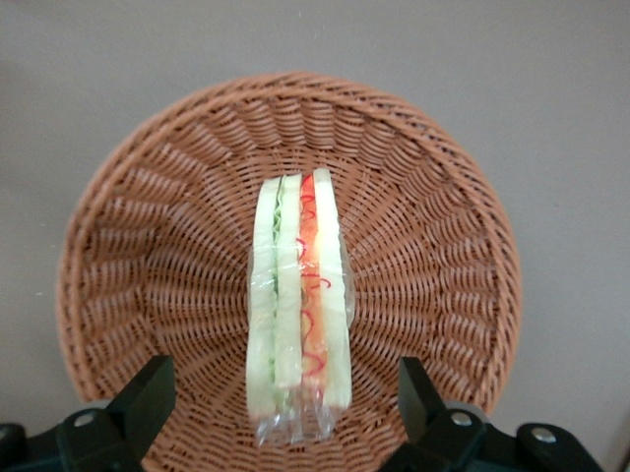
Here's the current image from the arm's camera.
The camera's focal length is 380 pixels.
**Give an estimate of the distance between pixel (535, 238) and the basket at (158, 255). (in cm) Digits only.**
28.8

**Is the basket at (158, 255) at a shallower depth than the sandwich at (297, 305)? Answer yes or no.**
no

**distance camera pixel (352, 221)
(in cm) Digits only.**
27.6

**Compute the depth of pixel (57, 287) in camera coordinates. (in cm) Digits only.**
23.5

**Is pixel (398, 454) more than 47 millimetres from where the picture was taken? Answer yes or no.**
yes

